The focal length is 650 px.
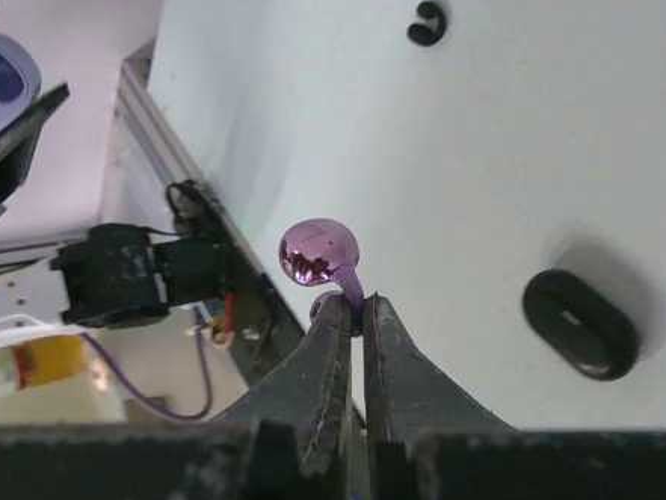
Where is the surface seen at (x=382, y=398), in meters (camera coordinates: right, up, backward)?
(0.007, -0.019, -0.086)

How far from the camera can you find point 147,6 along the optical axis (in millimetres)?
759

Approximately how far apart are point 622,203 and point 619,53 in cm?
7.2

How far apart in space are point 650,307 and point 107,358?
827 mm

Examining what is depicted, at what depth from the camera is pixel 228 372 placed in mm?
680

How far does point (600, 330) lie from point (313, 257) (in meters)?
0.215

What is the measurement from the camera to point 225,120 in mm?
617

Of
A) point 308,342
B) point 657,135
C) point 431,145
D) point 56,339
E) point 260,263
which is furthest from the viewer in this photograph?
point 56,339

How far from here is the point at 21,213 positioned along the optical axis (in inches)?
34.97

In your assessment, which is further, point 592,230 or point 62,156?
point 62,156

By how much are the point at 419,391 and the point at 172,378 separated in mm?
767

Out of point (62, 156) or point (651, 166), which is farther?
point (62, 156)

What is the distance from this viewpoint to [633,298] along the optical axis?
0.315 meters

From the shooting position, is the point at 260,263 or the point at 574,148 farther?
the point at 260,263

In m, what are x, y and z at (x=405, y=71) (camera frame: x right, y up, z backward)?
(0.047, 0.116, -0.417)

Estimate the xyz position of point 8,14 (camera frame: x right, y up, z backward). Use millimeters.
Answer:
(-342, 249, -690)

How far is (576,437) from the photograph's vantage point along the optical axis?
1.32 inches

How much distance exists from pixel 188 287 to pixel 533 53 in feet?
1.270

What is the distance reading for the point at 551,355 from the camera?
0.359m

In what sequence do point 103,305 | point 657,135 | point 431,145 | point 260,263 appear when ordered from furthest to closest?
point 260,263 → point 103,305 → point 431,145 → point 657,135

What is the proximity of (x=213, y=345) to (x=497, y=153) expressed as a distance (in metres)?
0.415

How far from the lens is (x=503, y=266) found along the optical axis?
14.85 inches

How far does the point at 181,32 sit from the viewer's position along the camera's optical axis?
2.179 ft
